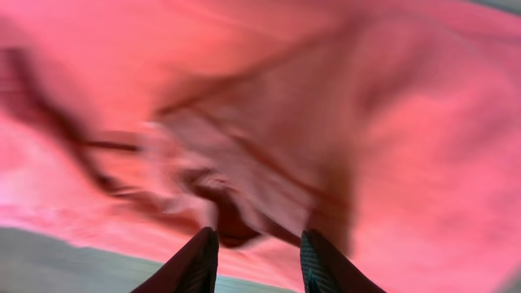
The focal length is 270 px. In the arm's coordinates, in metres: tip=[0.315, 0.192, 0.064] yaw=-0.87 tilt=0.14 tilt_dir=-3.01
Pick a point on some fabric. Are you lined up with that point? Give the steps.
Fabric: at (331, 106)
Spot straight below the gripper: (265, 164)
Gap right in the picture ~ 0.030 m
Gap up in the picture ~ 0.030 m
Picture right, in the arm's axes = (cos(yaw), sin(yaw)) = (cos(-0.87), sin(-0.87)) = (0.645, -0.764)
Picture up, in the arm's axes = (-sin(yaw), cos(yaw)) = (0.764, 0.645)
Move = gap right * picture right + gap up * picture up = 0.030 * (0.645, -0.764) + 0.030 * (0.764, 0.645) = (0.042, -0.004) m
Target = tip + move = (0.315, 0.192) + (0.042, -0.004) = (0.357, 0.188) m
Length of the move = sqrt(0.042**2 + (-0.004)**2) = 0.042 m
Lined up (within 0.02 m)? 0.042 >= 0.02, so no
